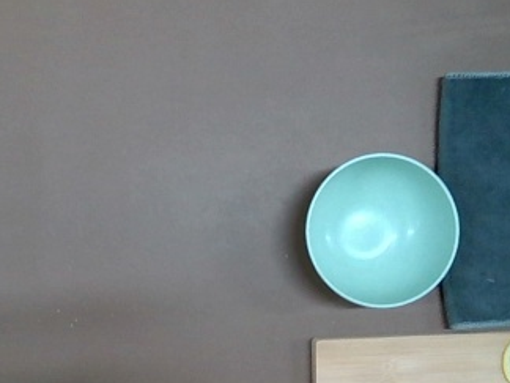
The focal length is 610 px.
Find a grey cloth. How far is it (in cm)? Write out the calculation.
Location: (501, 159)
Opposite edges: (501, 73), (509, 323)
Apparent span = sqrt((509 - 501)^2 + (323 - 73)^2) = 250 px
Physical span ≈ 23.6 cm
Depth = focal length * physical span / apparent span = 610 * 23.6 / 250 = 57.6 cm
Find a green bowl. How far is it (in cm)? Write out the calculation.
Location: (381, 229)
Opposite edges: (382, 153), (382, 306)
Apparent span = 306 - 153 = 153 px
Physical span ≈ 13.4 cm
Depth = focal length * physical span / apparent span = 610 * 13.4 / 153 = 53.4 cm
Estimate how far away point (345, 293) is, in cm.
53.3
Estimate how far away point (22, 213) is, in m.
0.577
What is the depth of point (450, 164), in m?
0.571
